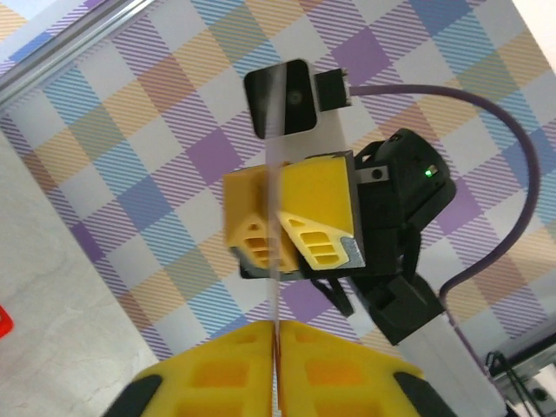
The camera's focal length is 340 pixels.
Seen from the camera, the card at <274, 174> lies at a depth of 12.5 cm.
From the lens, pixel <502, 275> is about 70.7 cm away.
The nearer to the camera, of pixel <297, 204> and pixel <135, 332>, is pixel <297, 204>.
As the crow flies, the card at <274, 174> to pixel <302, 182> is 1.1 cm.
